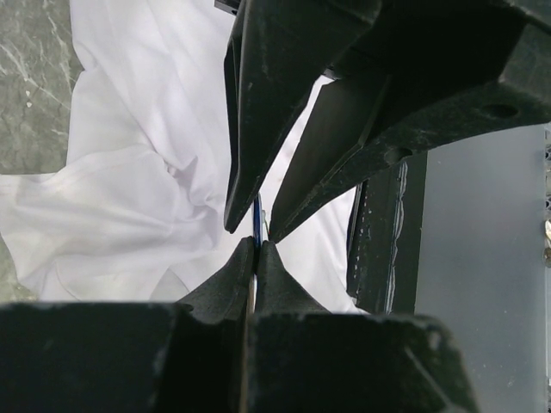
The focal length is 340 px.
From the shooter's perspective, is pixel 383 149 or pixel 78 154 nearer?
pixel 383 149

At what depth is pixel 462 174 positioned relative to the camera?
59.1cm

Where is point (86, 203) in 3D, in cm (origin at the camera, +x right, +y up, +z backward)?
(-17.1, 0.5, -30.5)

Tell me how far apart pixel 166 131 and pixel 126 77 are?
64 millimetres

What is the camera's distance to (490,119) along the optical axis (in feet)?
0.256

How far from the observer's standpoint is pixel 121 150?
1.026 ft

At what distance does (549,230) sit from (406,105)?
83.2 centimetres

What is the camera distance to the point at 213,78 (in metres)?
0.387

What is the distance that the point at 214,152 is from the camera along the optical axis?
37.6 cm

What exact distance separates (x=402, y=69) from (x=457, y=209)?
0.550 m

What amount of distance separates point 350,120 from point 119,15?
0.333m

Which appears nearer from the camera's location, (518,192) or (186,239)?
(186,239)

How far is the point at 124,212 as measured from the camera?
306 millimetres

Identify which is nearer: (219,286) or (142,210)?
(219,286)

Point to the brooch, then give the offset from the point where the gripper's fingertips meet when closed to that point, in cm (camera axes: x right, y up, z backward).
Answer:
(256,219), offset (-0.1, 1.3, 0.9)

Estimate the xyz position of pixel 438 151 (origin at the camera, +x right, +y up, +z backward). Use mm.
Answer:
(278, 98, -567)

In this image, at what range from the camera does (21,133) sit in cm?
29.6

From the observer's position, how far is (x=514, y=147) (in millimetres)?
690
